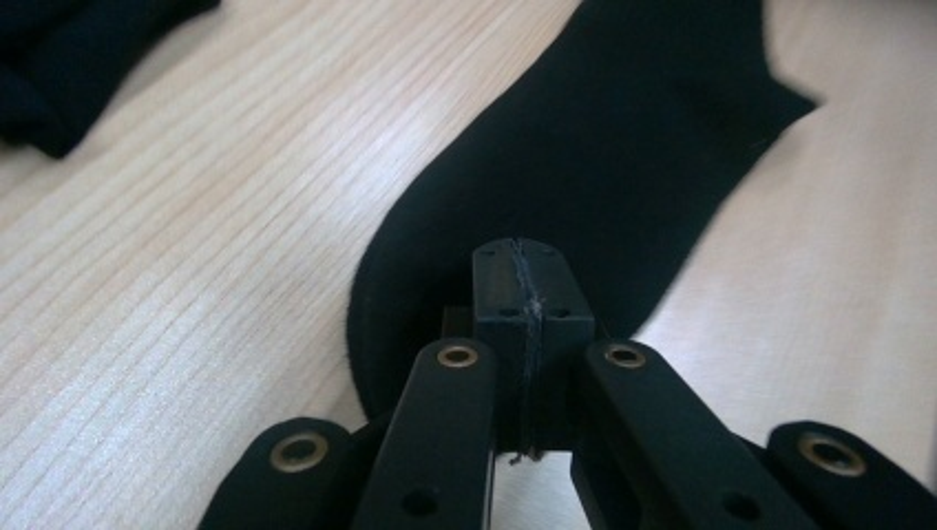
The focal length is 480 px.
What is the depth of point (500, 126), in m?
0.150
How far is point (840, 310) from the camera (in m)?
0.143
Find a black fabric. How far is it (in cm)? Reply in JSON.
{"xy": [597, 164], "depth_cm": 14.6}
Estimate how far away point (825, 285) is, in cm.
14.5
